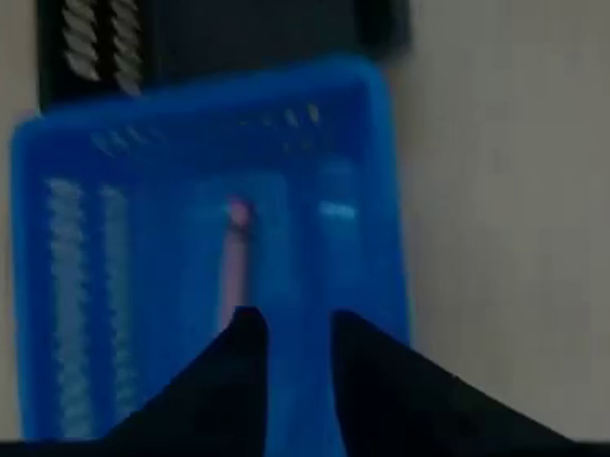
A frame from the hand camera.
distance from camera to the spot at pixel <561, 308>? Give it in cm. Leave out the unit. 17.7
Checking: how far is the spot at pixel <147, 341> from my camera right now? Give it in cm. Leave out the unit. 19.9
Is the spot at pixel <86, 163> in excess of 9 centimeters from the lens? yep
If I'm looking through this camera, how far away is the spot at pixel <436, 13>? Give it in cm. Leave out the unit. 18.9
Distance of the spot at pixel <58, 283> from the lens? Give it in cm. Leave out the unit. 16.2
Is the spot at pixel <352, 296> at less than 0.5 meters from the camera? yep
